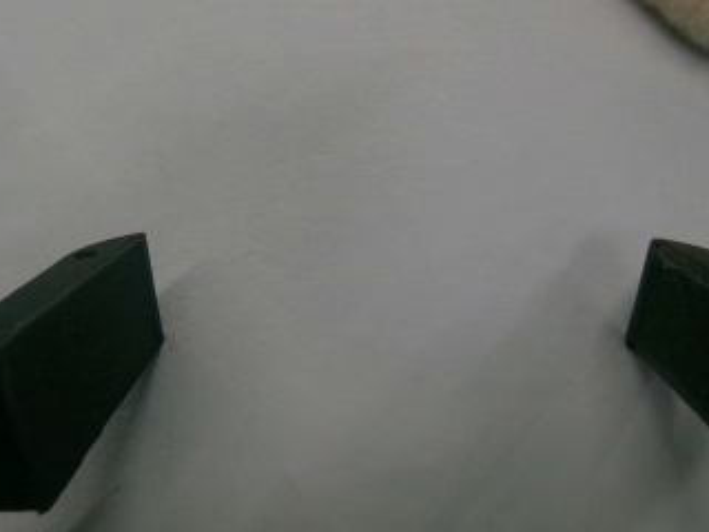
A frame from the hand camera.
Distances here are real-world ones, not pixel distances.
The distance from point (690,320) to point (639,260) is 38 millimeters.
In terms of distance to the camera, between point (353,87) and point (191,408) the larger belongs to point (353,87).
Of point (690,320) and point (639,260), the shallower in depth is point (690,320).
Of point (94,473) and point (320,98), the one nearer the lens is point (94,473).
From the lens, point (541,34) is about 134 millimeters away.
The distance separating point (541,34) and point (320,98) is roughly 66 millimeters.
